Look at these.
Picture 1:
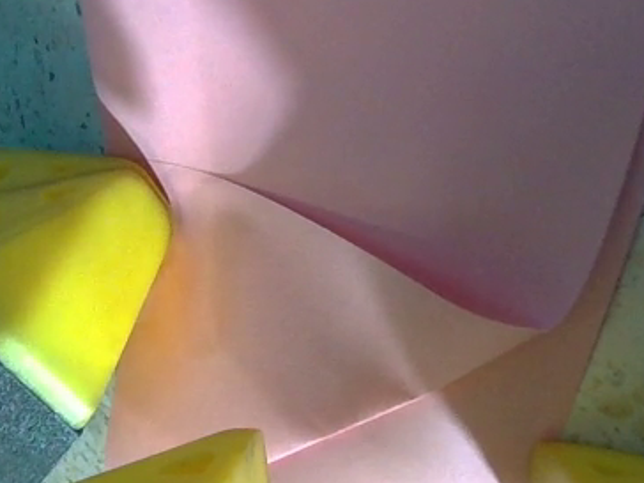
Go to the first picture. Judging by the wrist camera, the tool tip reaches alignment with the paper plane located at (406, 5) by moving up.
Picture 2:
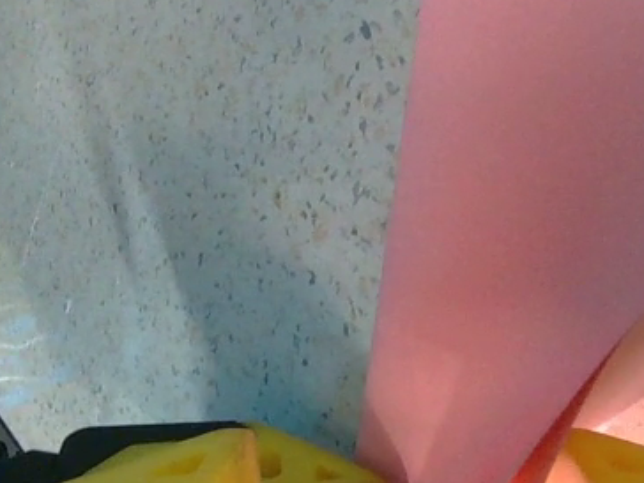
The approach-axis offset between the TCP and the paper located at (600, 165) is 0.035 m.
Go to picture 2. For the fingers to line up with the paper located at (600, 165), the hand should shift 0.032 m to the right.
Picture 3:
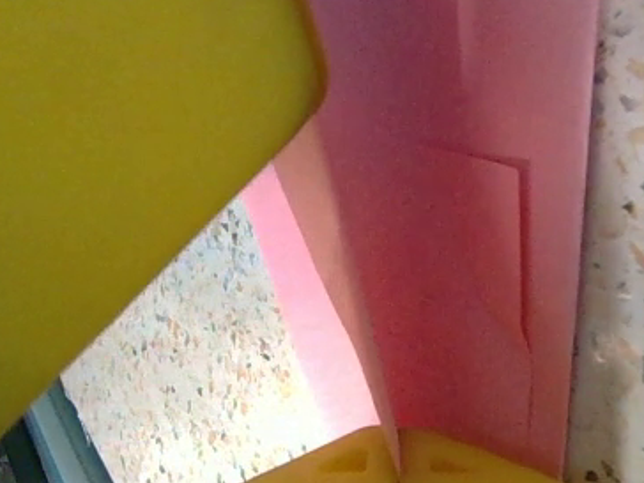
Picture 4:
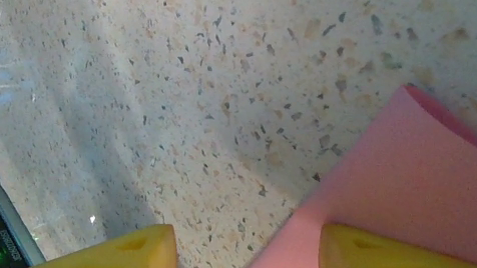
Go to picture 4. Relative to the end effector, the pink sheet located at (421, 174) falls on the right.
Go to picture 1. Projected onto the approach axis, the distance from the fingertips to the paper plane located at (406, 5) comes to 0.022 m.
